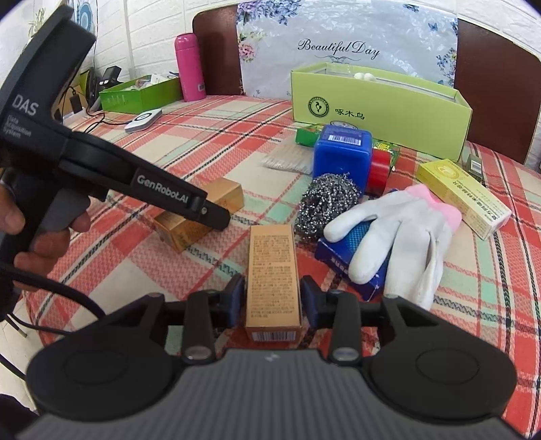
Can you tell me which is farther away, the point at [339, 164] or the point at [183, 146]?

point at [183, 146]

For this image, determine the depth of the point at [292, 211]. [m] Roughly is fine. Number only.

0.23

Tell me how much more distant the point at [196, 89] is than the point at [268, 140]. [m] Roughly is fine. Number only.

0.24

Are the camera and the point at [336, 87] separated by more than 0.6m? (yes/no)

No

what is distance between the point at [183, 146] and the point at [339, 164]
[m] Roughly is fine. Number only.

0.25

